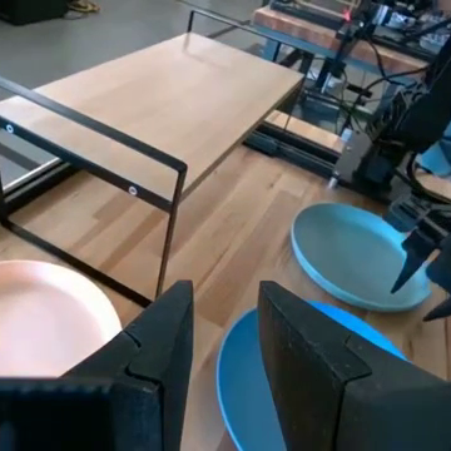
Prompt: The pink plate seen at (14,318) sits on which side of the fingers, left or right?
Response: Left

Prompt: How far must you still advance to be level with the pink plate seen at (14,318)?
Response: 22.5 centimeters

